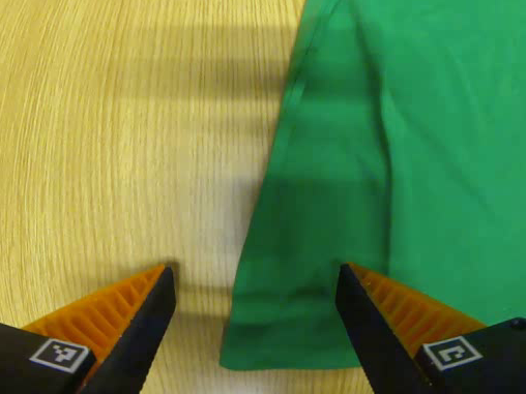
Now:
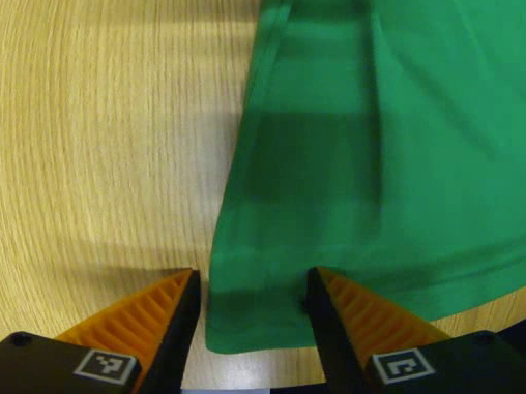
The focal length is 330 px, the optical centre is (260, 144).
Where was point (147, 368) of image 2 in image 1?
on the gripper
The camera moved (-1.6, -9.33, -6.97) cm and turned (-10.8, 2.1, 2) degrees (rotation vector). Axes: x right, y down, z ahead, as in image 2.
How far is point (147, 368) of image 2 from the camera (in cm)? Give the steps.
Same point in image 1: it moves with the camera, so can't triangulate
Estimated depth ≈ 6.8 cm
